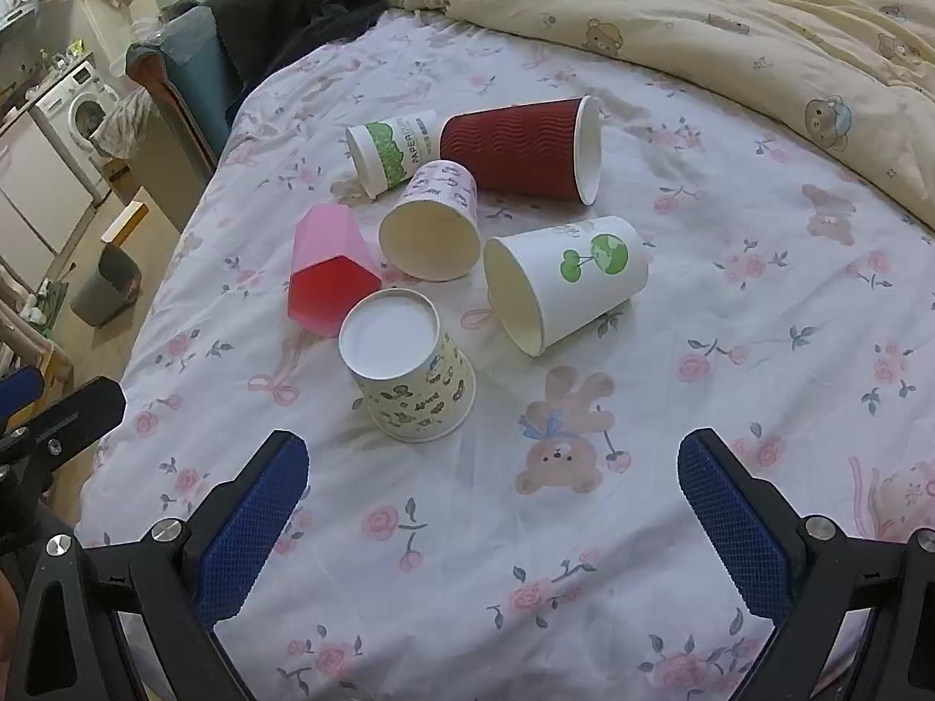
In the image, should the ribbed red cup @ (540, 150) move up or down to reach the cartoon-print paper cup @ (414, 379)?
Down

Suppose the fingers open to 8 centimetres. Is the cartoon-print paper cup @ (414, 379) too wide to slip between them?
No

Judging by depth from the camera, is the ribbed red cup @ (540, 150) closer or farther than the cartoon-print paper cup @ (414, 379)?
Farther

